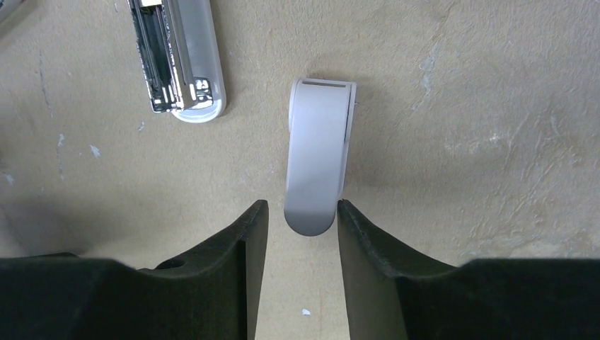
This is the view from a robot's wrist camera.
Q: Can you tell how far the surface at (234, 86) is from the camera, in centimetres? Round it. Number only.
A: 15
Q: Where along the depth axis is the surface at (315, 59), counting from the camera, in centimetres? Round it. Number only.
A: 14
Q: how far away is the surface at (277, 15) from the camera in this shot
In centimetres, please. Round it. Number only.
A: 14
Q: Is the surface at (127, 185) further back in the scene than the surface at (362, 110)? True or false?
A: true
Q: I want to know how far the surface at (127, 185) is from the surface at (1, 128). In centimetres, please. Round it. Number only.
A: 8
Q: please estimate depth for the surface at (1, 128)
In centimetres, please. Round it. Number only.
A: 18
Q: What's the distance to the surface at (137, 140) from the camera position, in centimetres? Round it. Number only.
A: 17
